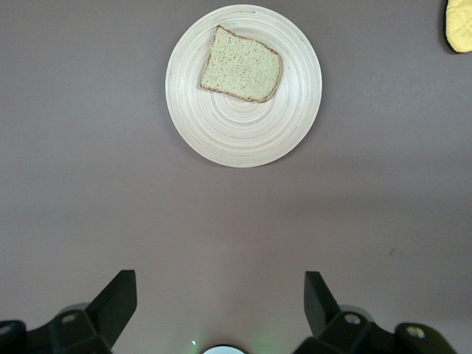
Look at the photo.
The bread at (x=243, y=69) is approximately one hundred forty-two millimetres in width.
